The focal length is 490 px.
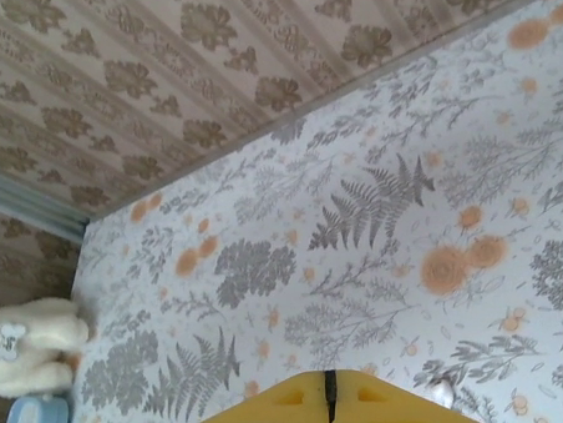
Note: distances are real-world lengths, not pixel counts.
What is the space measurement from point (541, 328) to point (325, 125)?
357 mm

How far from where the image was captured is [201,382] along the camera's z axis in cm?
56.9

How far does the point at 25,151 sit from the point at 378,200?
578 mm

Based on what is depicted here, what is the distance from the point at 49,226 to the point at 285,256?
547 mm

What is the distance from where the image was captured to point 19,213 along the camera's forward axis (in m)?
0.876

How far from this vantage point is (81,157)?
0.804 m

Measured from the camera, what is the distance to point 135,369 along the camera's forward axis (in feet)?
2.134

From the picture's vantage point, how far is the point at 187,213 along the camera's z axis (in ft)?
2.377

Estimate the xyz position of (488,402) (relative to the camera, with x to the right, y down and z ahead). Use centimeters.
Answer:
(16.3, 15.0, 36.8)

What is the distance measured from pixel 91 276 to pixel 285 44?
49.1cm

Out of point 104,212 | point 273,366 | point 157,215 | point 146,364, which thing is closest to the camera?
point 273,366

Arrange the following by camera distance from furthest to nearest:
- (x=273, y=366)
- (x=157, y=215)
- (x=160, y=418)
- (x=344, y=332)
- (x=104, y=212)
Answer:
(x=104, y=212), (x=157, y=215), (x=160, y=418), (x=273, y=366), (x=344, y=332)

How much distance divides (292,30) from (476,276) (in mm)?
362

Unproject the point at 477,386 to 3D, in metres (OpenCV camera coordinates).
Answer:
(0.158, 0.141, 0.378)

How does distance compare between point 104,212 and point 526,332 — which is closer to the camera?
point 526,332

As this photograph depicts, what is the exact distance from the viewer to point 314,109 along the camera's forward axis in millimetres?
649

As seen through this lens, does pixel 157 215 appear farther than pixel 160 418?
Yes

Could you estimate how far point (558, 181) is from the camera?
40.4cm

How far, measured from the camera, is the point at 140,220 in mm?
799

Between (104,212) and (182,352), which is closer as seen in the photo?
(182,352)

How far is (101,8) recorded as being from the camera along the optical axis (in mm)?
568

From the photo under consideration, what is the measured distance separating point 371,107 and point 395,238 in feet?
0.595

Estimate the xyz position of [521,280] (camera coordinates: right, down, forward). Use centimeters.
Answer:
(20.1, 5.7, 39.1)
